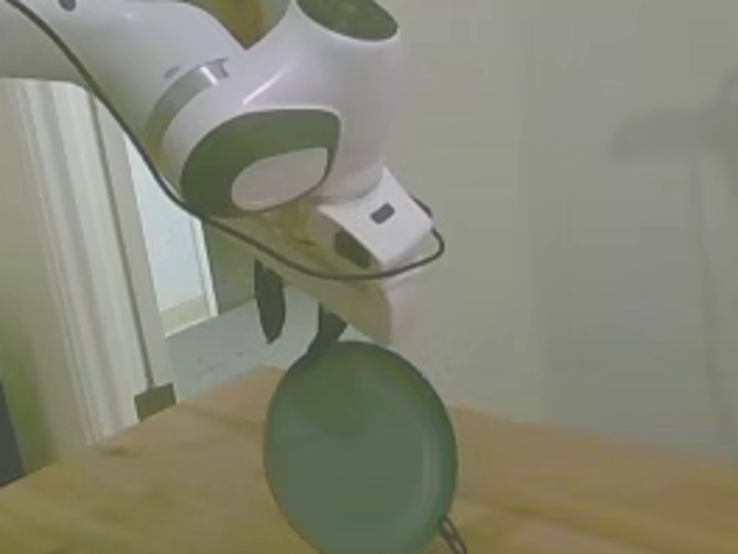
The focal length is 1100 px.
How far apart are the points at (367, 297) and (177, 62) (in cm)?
23.2
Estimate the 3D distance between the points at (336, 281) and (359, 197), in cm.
8.4
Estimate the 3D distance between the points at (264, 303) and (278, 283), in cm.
2.5
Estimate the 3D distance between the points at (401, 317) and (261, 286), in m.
0.152
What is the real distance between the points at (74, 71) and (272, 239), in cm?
21.4
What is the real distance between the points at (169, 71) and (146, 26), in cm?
4.3
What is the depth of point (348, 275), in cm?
82.4
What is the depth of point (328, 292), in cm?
84.5
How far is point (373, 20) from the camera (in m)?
0.701
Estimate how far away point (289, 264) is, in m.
0.858
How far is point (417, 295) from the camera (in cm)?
82.4
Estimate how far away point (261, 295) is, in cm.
91.7
